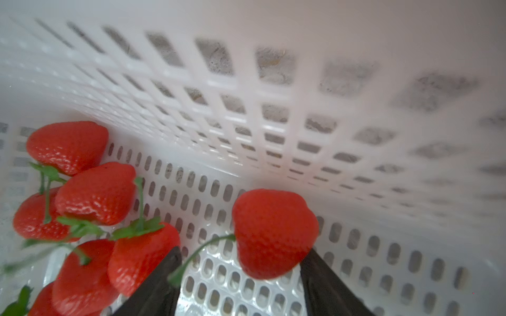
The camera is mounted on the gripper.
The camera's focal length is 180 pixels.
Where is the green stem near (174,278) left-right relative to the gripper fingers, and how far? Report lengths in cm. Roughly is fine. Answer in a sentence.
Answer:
In the left-right direction, the green stem near (174,278) is displaced from the claw by 3 cm left.
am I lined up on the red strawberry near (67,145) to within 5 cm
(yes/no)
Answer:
no
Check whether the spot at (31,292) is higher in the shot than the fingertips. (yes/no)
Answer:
No.
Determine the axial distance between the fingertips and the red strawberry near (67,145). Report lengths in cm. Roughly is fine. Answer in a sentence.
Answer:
The axial distance from the jaws to the red strawberry near (67,145) is 5 cm.
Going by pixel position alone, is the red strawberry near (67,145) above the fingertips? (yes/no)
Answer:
Yes.
